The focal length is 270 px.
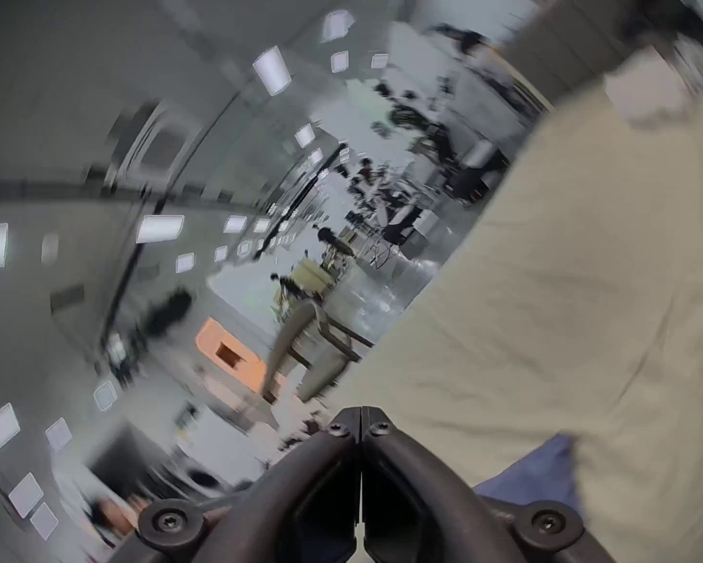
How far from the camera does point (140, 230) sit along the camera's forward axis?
3.419 m

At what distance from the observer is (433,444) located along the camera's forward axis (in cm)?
42.0

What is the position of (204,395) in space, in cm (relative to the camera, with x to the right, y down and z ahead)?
(-424.9, 323.1, 667.4)

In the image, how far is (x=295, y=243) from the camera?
7427mm

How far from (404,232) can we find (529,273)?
3.587m

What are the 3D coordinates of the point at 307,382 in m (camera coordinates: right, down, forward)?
(-0.269, 0.610, 1.561)

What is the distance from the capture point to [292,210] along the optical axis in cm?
743.4

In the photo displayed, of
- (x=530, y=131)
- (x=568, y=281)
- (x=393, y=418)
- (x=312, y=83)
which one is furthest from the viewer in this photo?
(x=312, y=83)

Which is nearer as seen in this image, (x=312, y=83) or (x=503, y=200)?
(x=503, y=200)

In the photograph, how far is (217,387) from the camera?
6.806m

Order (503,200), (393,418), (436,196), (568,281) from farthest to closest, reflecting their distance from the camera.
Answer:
(436,196)
(503,200)
(393,418)
(568,281)

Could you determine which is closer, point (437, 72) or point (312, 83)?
point (437, 72)

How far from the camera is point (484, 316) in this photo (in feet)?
1.862

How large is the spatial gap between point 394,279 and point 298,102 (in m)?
4.920

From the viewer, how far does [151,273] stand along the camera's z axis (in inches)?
252.02

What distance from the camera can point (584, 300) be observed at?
33.8 centimetres

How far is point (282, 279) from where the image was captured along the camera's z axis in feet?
24.299

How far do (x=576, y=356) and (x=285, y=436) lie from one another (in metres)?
0.846

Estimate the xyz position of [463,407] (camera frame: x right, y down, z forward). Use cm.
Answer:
(20.2, 22.6, 42.9)

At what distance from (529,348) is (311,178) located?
7827mm

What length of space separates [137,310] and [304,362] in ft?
23.662

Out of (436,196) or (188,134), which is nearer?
(188,134)

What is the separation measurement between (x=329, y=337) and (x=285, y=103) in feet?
22.360
